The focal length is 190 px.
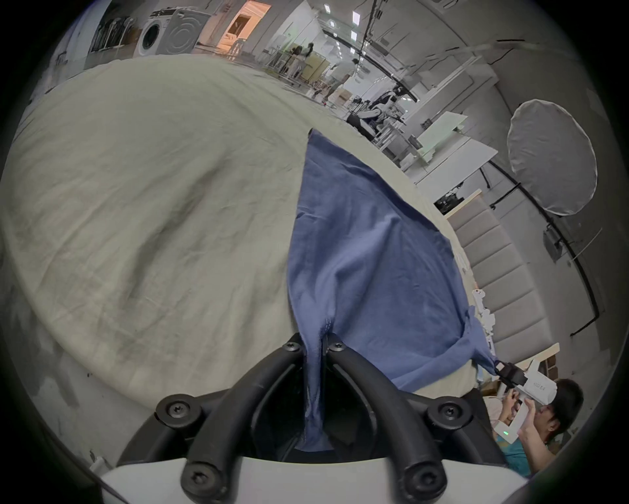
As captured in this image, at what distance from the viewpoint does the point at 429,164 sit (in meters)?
3.129

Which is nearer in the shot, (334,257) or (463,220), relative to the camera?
(334,257)

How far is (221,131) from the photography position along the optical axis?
19.0 centimetres

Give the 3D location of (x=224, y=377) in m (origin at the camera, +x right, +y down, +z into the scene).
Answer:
(-0.052, 0.072, 0.084)

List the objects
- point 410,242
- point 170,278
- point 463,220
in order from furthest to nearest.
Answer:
1. point 463,220
2. point 410,242
3. point 170,278

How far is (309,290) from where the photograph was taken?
0.147 meters

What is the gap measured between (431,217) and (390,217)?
1.949 ft

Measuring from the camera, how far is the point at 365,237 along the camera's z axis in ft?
0.788

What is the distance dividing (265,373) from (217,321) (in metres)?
0.053

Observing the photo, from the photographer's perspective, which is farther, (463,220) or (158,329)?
(463,220)

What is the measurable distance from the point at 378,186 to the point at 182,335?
430 millimetres

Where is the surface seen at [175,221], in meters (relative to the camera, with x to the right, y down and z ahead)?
(-0.101, -0.022, 0.110)

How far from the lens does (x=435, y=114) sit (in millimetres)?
3824

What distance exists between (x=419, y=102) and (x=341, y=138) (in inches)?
246.43

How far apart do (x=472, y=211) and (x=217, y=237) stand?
1.500 m

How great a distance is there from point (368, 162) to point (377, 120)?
4054 millimetres

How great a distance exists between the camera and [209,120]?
18.8cm

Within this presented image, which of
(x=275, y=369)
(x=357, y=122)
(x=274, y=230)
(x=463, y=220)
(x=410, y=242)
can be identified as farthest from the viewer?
(x=357, y=122)

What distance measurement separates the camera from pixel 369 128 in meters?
3.240

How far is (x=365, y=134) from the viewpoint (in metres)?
3.296

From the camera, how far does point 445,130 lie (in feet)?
9.044

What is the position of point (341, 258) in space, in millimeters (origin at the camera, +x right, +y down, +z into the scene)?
(28, 5, 191)

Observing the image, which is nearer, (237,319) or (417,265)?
(237,319)
